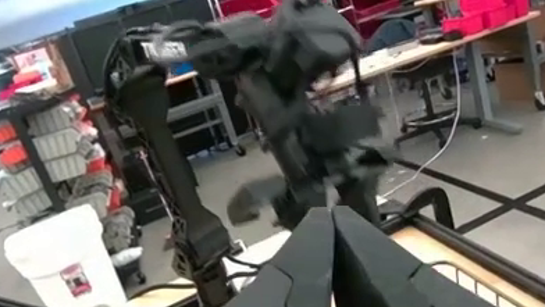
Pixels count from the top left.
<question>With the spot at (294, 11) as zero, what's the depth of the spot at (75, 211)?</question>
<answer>199 centimeters</answer>
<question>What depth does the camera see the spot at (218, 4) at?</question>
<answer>453 centimeters</answer>
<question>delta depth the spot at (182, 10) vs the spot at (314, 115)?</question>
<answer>424 centimeters</answer>
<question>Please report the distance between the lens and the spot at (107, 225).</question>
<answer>295 centimeters</answer>
